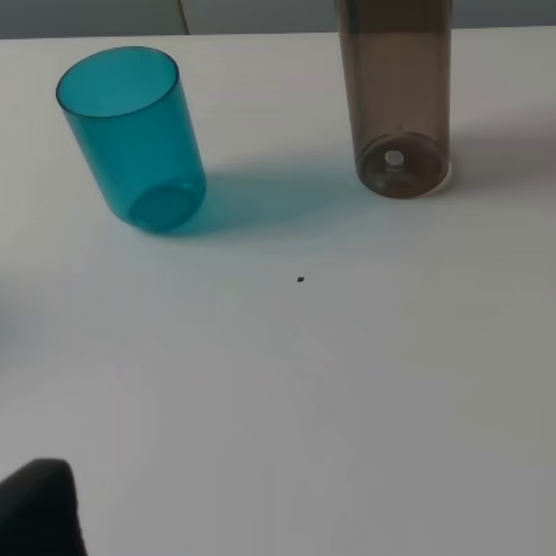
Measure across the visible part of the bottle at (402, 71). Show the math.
True size: about 5.9 cm
Edge pixels: (344, 71), (449, 71)
Size in pixels = 449 - 344 = 105 px
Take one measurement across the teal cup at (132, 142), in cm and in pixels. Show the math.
True size: about 6.4 cm
Edge pixels: (87, 163), (189, 116)
Size in pixels = sqrt((189 - 87)^2 + (163 - 116)^2) = 112 px
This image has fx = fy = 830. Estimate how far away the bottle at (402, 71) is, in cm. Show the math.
Depth = focal length * true size / size in pixels = 830 * 5.9 / 105 = 46.6 cm
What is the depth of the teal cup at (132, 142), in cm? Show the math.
Depth = focal length * true size / size in pixels = 830 * 6.4 / 112 = 47.4 cm
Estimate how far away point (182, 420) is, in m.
0.429
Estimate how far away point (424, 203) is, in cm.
53.2
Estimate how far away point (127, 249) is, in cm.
52.0
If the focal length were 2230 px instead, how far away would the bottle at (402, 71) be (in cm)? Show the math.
Depth = focal length * true size / size in pixels = 2230 * 5.9 / 105 = 125.3 cm
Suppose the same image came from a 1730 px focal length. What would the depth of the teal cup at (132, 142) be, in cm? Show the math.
Depth = focal length * true size / size in pixels = 1730 * 6.4 / 112 = 98.9 cm
